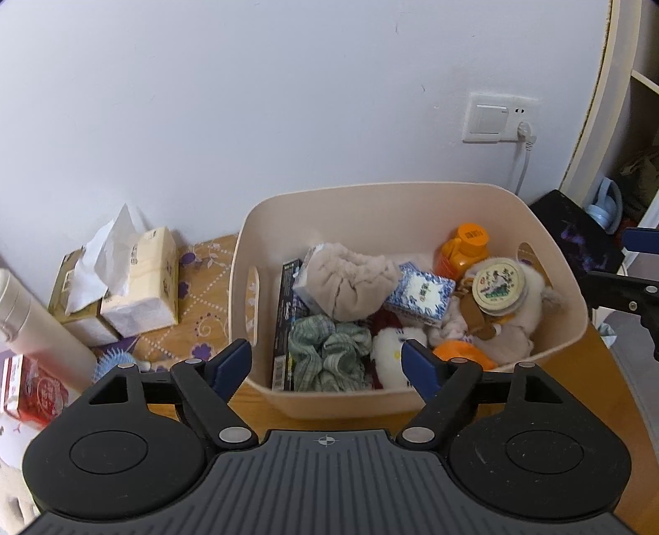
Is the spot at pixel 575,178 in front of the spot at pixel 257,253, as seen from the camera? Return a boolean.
False
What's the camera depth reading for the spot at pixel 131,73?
24.3 centimetres
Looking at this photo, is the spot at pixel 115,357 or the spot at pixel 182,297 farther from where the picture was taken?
The spot at pixel 182,297
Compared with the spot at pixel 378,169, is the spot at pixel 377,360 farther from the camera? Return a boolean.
False
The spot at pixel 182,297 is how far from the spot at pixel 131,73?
28.8 centimetres
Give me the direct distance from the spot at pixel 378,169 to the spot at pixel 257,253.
24.7 centimetres
